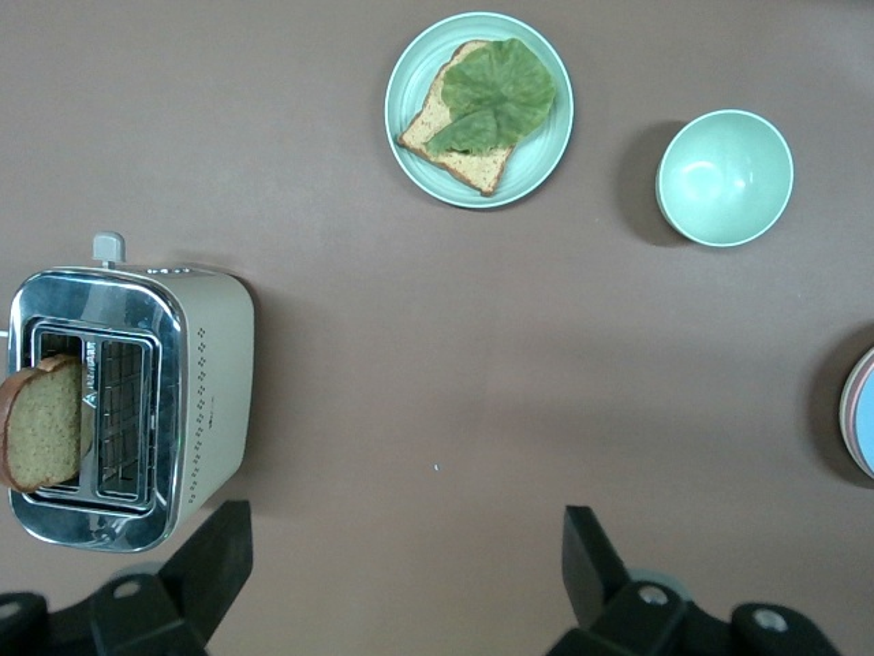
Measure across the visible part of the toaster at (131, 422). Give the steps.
True size ≈ 25.5 cm
Edge pixels: (131, 267), (131, 551)
Size in pixels = 551 - 267 = 284 px
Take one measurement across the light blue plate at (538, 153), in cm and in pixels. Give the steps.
True size ≈ 19.9 cm
Edge pixels: (385, 110), (572, 110)
Size in pixels = 572 - 385 = 187 px
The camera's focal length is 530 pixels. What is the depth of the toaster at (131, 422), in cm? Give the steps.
Depth = focal length · true size / size in pixels = 530 · 25.5 / 284 = 47.6 cm
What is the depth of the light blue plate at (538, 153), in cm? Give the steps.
Depth = focal length · true size / size in pixels = 530 · 19.9 / 187 = 56.4 cm
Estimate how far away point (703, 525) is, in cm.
63.0
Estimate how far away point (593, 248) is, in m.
0.59
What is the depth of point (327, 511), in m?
0.64
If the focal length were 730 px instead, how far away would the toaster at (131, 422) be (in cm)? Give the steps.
Depth = focal length · true size / size in pixels = 730 · 25.5 / 284 = 65.5 cm
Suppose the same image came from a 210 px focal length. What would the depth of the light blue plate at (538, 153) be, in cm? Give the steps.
Depth = focal length · true size / size in pixels = 210 · 19.9 / 187 = 22.3 cm
